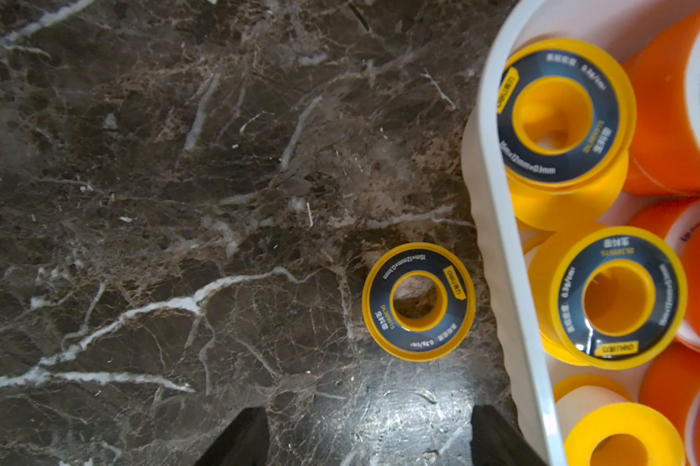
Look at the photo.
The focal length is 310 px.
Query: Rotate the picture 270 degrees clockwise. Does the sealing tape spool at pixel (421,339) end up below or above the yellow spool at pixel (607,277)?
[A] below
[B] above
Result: [A]
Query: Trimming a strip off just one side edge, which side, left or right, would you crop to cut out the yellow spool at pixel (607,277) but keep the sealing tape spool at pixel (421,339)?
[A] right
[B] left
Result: [A]
